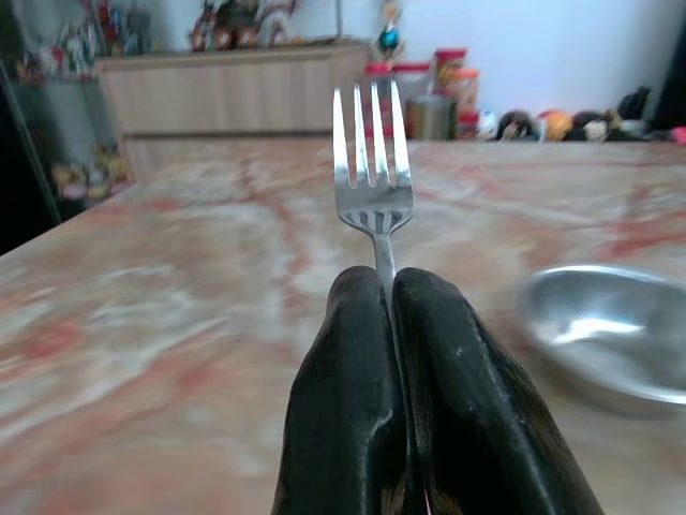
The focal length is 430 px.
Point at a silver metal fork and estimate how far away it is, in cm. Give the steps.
Location: (377, 208)
Edges: (337, 201), (411, 192)
Size in pixels = √((411 - 337)² + (201 - 192)²) = 75 px
True size ≈ 2.3 cm
Distance = focal length × true size / size in pixels = 430 × 2.3 / 75 = 13.2 cm
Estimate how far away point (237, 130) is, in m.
1.015
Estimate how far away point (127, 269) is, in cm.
40.7
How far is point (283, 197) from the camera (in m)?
0.569
